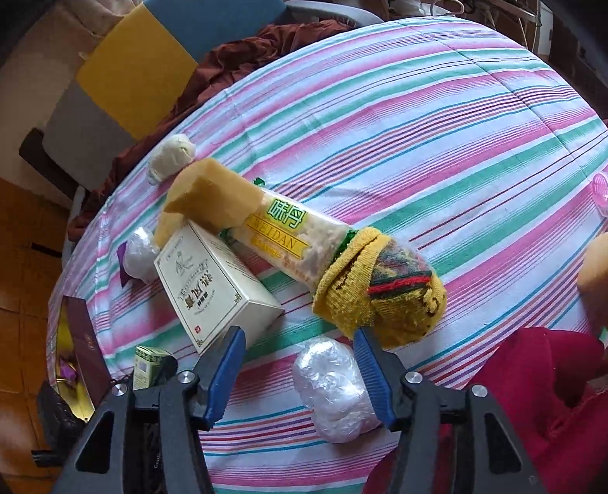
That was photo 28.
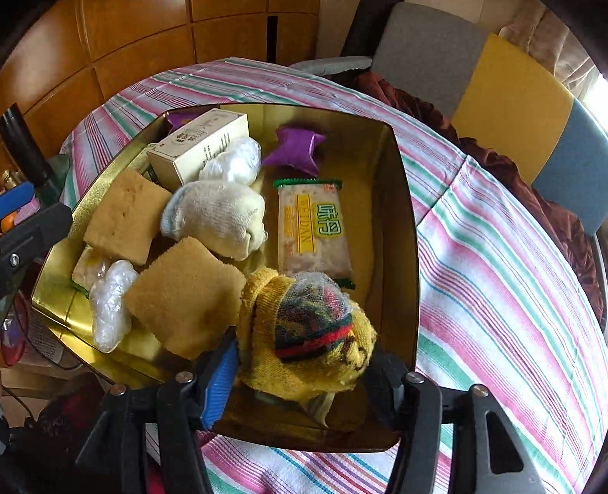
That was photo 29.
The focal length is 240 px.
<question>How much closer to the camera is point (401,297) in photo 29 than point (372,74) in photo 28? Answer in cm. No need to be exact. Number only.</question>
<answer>9</answer>
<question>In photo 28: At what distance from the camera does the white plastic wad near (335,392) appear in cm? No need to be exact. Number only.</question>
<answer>11</answer>
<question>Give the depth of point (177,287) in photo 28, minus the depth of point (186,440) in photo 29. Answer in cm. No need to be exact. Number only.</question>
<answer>11</answer>
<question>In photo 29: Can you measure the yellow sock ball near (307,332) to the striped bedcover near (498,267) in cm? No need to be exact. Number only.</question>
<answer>24</answer>
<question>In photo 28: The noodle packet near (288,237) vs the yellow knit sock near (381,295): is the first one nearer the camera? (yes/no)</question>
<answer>no</answer>
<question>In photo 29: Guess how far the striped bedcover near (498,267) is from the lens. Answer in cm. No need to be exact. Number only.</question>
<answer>20</answer>
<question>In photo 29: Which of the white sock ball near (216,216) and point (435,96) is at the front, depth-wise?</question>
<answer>white sock ball near (216,216)</answer>
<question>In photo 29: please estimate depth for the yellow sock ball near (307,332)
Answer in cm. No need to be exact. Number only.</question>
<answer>8</answer>
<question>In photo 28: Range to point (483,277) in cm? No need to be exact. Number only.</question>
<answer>13</answer>
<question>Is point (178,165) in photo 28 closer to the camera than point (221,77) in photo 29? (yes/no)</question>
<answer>yes</answer>
